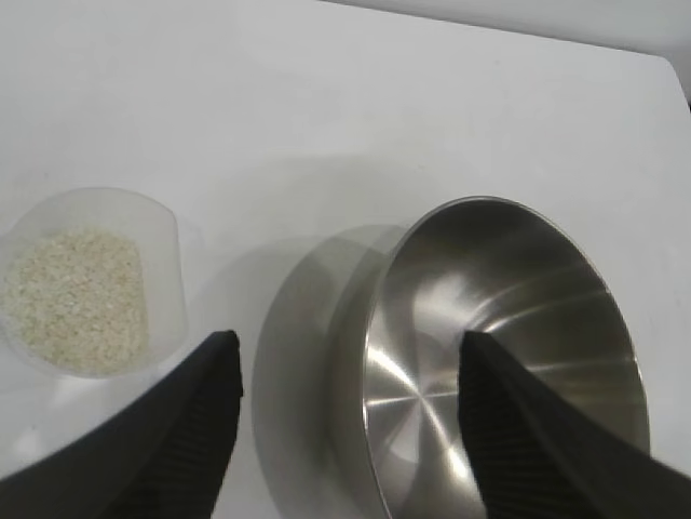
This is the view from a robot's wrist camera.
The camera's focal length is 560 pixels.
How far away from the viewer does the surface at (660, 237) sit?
~576 mm
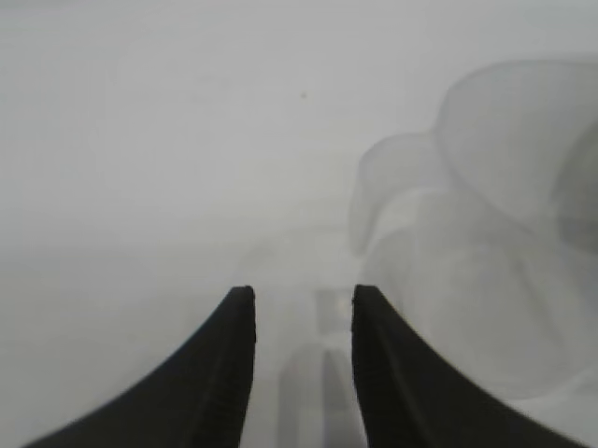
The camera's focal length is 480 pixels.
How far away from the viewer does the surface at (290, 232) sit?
~202 mm
